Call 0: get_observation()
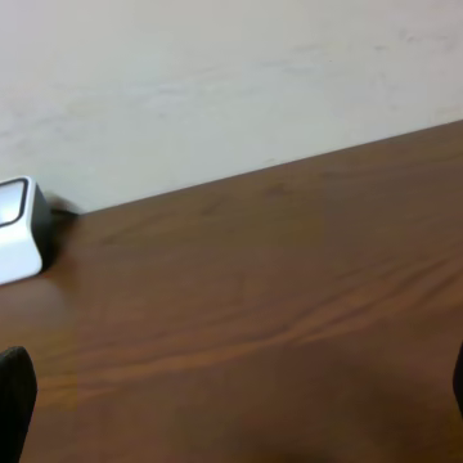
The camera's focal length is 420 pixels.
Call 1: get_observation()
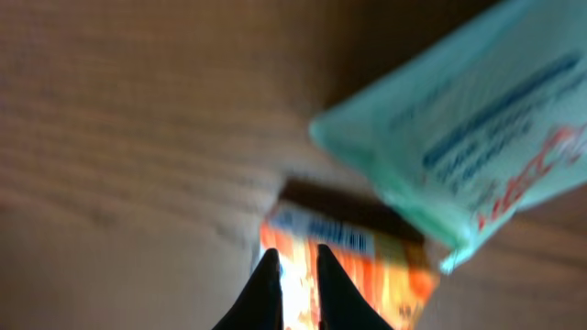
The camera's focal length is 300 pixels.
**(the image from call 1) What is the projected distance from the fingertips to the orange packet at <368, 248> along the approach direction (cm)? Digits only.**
2.2

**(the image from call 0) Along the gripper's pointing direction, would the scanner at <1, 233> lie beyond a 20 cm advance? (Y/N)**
Y

